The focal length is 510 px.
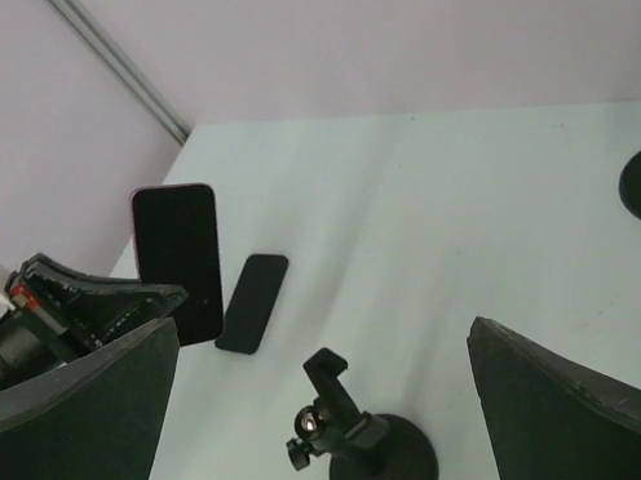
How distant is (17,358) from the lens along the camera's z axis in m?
0.376

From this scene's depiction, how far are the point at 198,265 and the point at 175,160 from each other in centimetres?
66.4

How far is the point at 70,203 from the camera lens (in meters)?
0.871

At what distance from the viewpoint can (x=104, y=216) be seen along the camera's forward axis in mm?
928

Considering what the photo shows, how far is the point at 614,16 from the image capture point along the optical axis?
0.540m

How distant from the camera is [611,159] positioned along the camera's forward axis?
22.85 inches

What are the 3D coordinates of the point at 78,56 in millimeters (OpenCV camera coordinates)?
(-406, -308, 864)

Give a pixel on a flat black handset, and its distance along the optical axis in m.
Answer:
(253, 302), 0.694 m

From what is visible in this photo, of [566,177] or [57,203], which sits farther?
[57,203]

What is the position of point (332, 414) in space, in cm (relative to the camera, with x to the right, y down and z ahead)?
(0.9, 12.5, 35.4)

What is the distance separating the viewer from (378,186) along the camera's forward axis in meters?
0.715

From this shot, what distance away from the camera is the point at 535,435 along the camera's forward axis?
100 mm

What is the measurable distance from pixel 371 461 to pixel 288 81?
22.77 inches

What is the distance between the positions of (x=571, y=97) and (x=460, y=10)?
0.598 feet

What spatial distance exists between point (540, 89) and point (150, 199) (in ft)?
1.663

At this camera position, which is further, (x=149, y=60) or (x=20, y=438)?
(x=149, y=60)

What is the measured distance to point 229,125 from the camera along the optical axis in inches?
37.97

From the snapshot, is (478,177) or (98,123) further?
(98,123)
